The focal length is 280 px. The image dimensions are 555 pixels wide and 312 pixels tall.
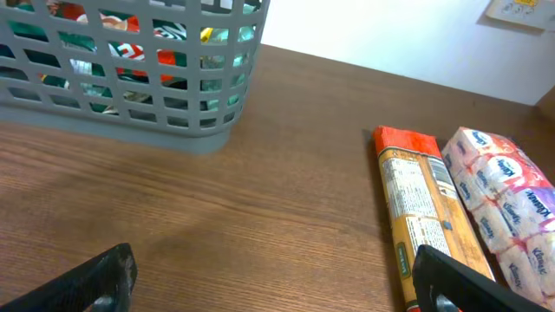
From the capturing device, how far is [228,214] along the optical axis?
27.1 centimetres

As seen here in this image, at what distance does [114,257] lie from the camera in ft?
0.27

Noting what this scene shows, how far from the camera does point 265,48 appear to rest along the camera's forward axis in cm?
57.3

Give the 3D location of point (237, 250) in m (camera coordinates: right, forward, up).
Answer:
(-0.033, 0.247, -0.084)

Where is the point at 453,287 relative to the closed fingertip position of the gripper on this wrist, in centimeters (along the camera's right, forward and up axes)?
(4.8, -2.0, -0.1)

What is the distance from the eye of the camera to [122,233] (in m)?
0.24

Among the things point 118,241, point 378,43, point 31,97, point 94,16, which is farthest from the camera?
point 378,43

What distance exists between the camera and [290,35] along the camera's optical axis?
56.7 cm

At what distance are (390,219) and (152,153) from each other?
26.4cm

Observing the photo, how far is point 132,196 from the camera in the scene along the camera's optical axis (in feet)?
0.88

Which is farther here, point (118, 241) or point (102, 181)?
point (102, 181)

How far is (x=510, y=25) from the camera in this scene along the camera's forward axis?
50.9 cm

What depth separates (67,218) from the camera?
0.24 metres

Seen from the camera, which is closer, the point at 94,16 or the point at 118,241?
the point at 94,16

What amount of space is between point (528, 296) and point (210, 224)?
29.1cm

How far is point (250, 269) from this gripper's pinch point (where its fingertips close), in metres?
0.16

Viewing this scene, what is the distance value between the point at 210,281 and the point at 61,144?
22.1cm

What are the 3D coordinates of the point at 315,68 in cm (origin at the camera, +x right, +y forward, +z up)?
(7.8, 54.2, 16.6)

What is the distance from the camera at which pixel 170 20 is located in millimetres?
193

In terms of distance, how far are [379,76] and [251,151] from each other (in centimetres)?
37.0

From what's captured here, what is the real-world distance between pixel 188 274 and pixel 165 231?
0.149ft

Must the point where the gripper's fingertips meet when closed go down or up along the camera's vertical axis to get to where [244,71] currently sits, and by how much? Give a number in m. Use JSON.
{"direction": "up", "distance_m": 0.111}

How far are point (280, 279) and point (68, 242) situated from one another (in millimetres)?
176

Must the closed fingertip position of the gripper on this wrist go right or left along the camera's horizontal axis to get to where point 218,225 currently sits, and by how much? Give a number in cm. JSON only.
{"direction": "left", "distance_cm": 5.2}

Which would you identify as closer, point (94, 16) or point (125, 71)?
point (94, 16)

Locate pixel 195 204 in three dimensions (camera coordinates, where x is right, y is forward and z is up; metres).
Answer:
(-0.077, 0.273, -0.049)

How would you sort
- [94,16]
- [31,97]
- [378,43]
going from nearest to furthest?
[94,16] < [31,97] < [378,43]
